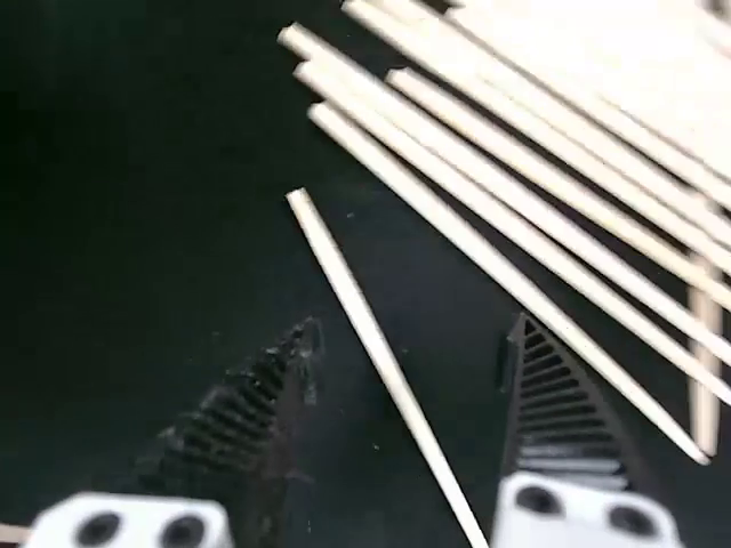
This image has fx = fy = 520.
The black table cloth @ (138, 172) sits 15.7 cm from the camera.
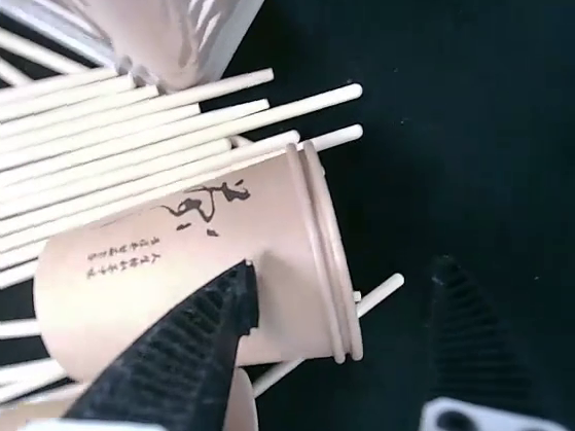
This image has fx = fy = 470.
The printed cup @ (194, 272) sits 15.1 cm from the camera.
